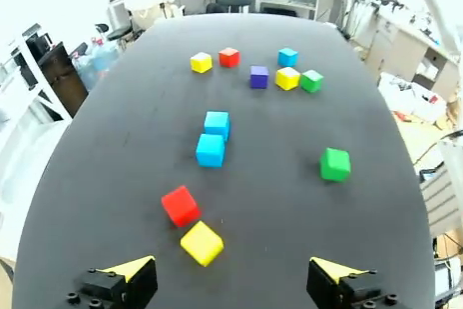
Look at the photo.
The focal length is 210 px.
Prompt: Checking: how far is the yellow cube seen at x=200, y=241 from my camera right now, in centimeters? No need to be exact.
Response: That's 20 centimeters.

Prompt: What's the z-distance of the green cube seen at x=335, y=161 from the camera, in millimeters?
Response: Around 244 millimeters.

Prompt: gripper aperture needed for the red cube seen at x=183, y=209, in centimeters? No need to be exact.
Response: 3 centimeters wide.

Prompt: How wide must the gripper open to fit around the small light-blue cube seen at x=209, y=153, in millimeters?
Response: Looks like 35 millimeters.

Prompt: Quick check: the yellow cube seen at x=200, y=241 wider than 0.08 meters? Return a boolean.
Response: False

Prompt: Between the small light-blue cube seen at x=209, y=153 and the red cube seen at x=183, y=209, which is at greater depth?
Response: The small light-blue cube is the farther one.

